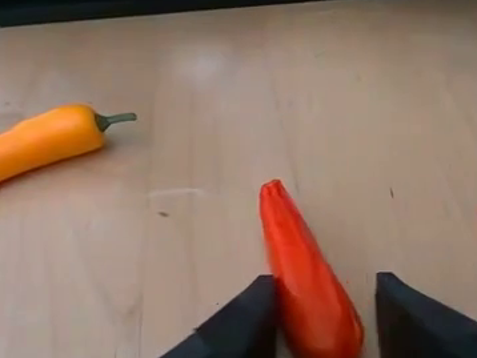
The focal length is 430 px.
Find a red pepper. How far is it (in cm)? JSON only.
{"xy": [323, 326], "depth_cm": 9.0}
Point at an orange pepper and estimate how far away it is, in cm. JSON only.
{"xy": [61, 133], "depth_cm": 13.3}
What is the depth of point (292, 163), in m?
0.130
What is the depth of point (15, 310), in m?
0.108
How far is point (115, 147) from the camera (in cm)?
14.5
